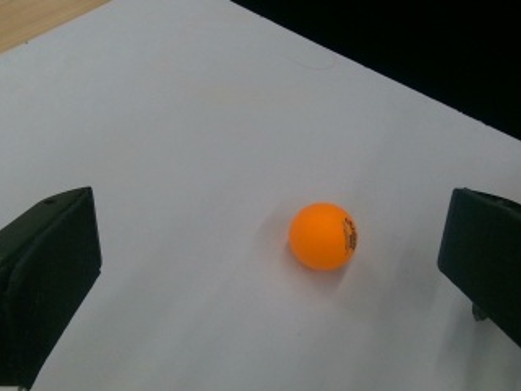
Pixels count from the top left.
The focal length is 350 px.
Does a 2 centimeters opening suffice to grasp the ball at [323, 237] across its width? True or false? False.
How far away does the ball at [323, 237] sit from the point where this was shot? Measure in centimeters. Around 19.6 centimeters.
